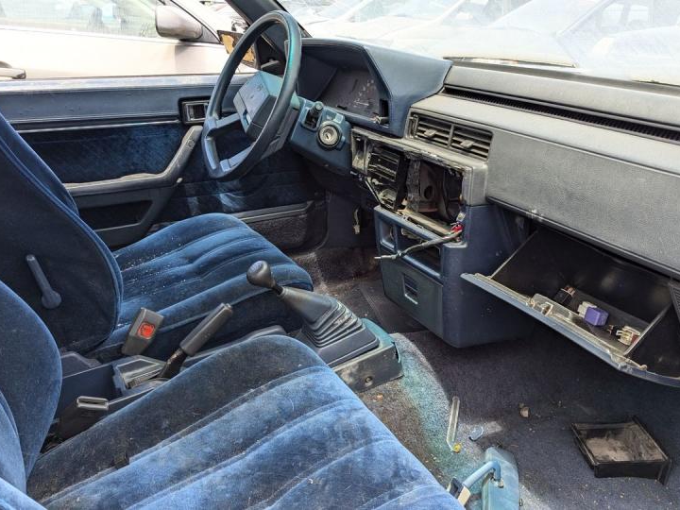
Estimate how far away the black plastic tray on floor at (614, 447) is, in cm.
171.3
